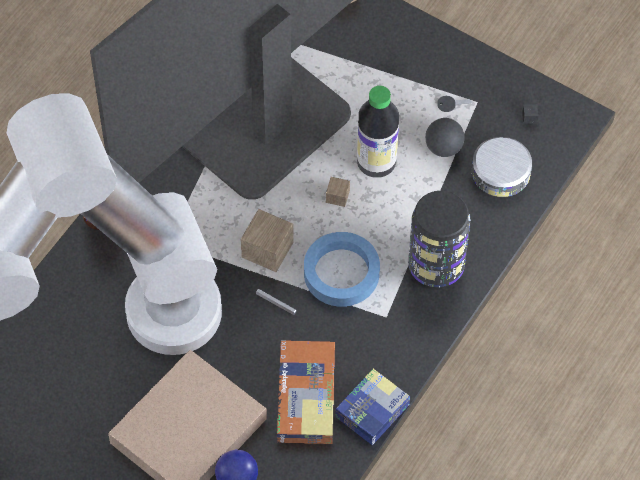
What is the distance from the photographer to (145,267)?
2.831 meters

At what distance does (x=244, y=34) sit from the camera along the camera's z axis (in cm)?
294.4

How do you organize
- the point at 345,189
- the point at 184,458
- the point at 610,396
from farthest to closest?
1. the point at 610,396
2. the point at 345,189
3. the point at 184,458

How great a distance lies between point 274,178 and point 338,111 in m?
0.147

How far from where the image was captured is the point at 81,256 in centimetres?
308.4

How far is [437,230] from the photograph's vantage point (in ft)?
9.648

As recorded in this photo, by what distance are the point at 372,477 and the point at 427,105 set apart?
2.683 ft

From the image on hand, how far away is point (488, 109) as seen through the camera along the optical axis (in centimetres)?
320.8

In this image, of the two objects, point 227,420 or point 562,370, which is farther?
point 562,370

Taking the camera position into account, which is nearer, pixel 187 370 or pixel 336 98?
pixel 187 370

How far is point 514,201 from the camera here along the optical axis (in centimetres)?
313.1

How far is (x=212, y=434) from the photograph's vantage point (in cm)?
291.0

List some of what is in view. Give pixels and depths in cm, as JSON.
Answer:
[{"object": "key", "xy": [450, 103], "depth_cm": 320.9}, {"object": "ball", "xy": [444, 137], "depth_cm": 312.1}]

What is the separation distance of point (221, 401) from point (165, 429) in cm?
8.5

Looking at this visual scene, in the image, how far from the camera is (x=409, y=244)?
10.152 ft

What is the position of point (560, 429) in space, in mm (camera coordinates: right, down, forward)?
(418, 330, 3802)

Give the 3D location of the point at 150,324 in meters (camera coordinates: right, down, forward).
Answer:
(-0.232, 0.116, 2.991)

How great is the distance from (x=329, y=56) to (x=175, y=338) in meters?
0.534
